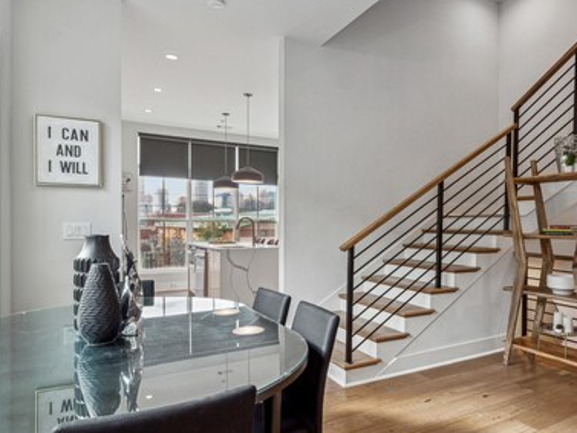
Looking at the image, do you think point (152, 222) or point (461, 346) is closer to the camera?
point (461, 346)

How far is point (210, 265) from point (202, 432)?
5.58m

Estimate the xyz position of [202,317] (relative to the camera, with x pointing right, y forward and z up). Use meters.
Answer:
(-0.37, 2.02, -0.46)

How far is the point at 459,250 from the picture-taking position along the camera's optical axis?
358cm

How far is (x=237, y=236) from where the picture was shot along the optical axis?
337 inches

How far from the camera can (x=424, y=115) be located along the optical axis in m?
4.53

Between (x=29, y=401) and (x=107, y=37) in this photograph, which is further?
(x=107, y=37)

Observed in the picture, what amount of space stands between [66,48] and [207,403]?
9.93ft

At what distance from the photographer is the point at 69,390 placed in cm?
121

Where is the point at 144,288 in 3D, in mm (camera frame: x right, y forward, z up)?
(-902, 2985, -477)

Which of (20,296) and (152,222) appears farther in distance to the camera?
(152,222)

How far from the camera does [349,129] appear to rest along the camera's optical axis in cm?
420

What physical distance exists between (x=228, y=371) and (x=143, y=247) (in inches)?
284

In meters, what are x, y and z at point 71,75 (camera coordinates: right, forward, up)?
(-1.41, 3.22, 0.93)

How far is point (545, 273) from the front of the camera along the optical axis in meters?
3.21

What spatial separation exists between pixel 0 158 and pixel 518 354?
4.08 m

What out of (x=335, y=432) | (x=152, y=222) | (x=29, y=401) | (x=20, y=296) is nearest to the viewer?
(x=29, y=401)

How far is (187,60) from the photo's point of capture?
15.7 ft

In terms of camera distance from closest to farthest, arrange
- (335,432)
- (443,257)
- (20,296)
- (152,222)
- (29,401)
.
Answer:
(29,401) < (335,432) < (20,296) < (443,257) < (152,222)

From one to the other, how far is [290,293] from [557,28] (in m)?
3.99

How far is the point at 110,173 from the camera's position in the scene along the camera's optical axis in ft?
10.9

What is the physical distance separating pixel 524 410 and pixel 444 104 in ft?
10.8

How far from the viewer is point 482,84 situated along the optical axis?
485 centimetres
